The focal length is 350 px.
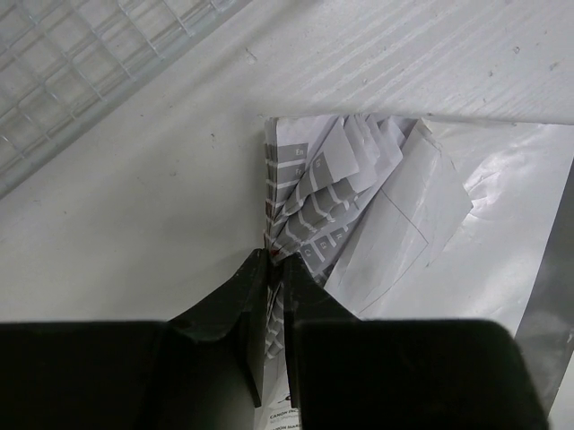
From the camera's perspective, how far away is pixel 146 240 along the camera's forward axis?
154mm

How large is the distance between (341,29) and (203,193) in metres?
0.086

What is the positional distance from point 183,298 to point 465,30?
16.8 cm

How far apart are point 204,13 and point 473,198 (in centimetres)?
14.1

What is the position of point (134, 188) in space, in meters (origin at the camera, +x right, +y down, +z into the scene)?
(-0.064, -0.013, 0.145)

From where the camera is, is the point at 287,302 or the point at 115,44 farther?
the point at 115,44

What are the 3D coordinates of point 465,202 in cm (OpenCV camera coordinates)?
(8.4, -0.9, 16.5)

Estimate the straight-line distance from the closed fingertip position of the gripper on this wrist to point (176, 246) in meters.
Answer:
0.045

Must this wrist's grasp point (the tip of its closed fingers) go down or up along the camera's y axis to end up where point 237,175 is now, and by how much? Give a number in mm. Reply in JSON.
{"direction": "up", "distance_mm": 35}

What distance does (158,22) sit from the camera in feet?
0.414

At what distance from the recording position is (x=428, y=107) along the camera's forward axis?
15.0 cm

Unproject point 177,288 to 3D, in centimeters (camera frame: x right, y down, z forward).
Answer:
(-5.2, 3.2, 16.3)

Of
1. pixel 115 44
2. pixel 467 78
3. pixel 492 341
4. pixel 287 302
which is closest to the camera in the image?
pixel 492 341

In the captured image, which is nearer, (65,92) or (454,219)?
(65,92)

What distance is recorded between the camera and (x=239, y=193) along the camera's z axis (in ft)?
0.498

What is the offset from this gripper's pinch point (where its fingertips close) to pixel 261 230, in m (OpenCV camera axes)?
(-0.007, -0.011, 0.010)

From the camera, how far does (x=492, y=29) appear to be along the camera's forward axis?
0.465 feet

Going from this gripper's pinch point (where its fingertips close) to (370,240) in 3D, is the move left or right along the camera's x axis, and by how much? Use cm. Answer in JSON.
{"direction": "right", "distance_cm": 4.1}

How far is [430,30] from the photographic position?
13.9 centimetres

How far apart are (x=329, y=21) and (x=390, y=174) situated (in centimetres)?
6.5

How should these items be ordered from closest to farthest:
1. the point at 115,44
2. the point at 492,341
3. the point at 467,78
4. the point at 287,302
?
the point at 492,341, the point at 287,302, the point at 115,44, the point at 467,78

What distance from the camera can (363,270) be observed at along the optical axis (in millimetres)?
156

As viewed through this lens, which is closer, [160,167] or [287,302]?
[287,302]

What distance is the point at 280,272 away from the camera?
14.4 centimetres

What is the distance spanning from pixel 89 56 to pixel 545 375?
11.33 inches

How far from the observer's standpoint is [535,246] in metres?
0.178

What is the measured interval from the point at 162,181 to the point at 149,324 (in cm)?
12.2
